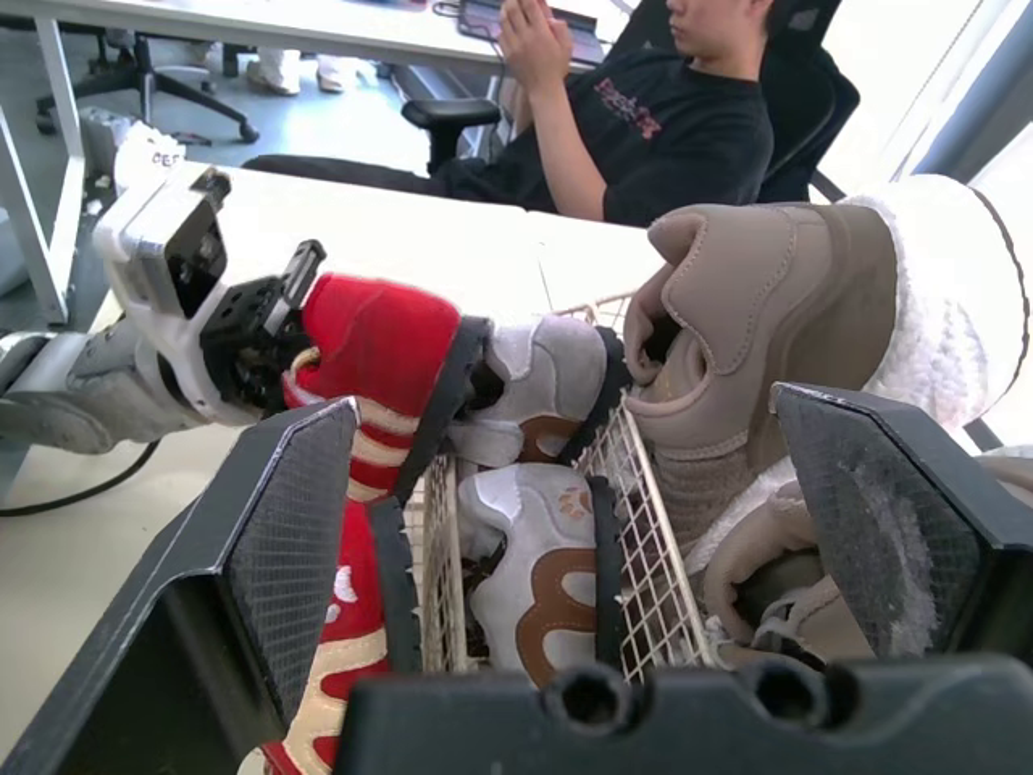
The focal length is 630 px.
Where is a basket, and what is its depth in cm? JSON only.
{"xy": [665, 636], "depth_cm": 23.5}
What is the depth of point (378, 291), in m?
0.241
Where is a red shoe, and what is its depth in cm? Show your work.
Pixel: (396, 347)
Endpoints: (296, 362), (453, 419)
Apparent size = sqrt((453 - 296)**2 + (419 - 362)**2) = 167 px
Actual size ~ 6.6 cm
Depth = focal length * actual size / apparent size = 630 * 6.6 / 167 = 24.9 cm
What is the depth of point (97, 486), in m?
0.395
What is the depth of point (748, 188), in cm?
95.9
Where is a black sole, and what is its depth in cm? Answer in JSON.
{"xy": [618, 378], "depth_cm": 28.1}
